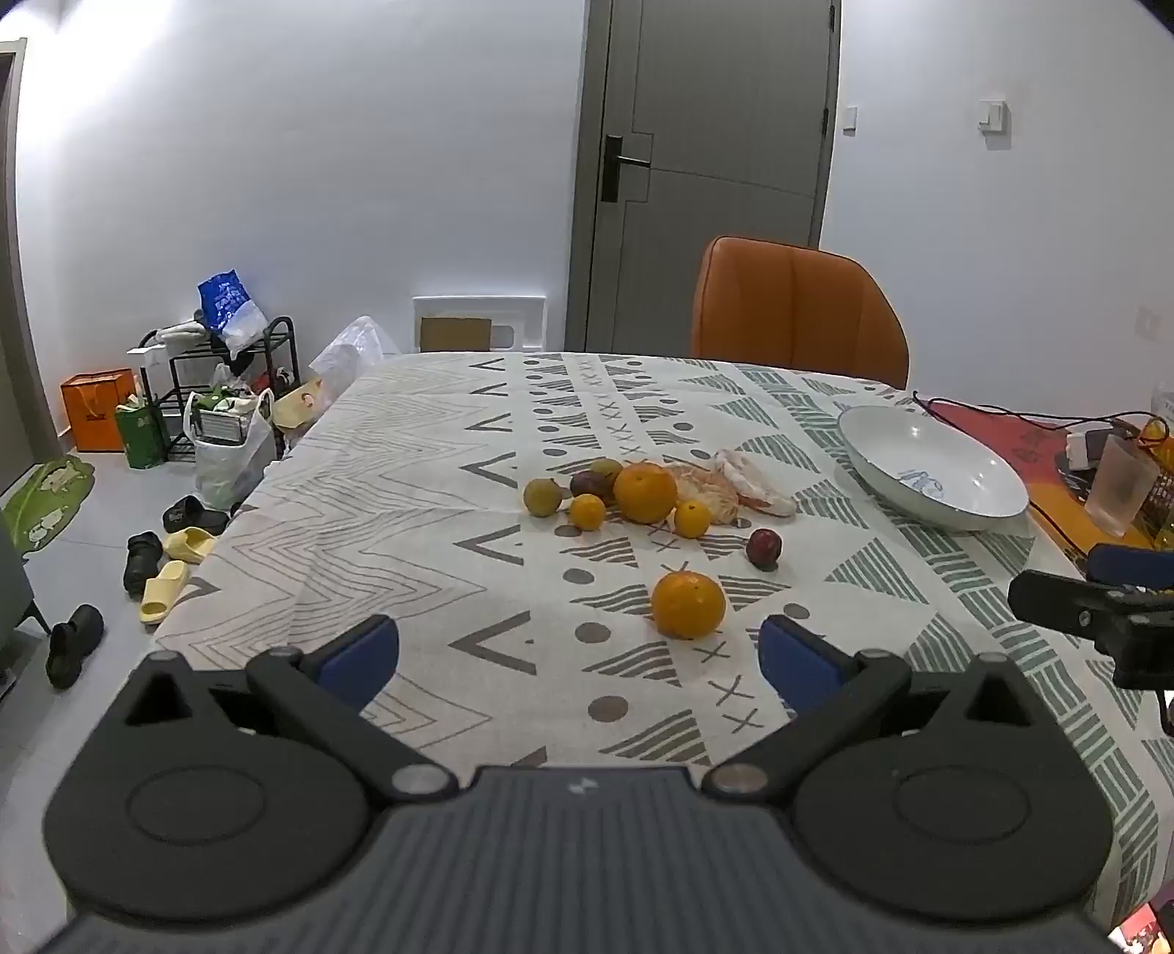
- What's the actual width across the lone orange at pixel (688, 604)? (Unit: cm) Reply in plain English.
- About 4.1 centimeters.
